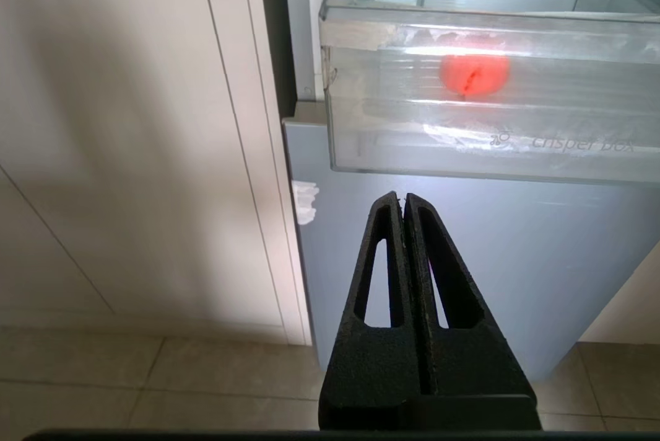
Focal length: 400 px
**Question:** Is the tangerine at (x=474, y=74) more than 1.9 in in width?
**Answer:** No.

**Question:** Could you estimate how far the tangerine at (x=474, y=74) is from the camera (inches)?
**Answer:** 12.5 in.

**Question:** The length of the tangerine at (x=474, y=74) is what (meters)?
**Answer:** 0.058 m.

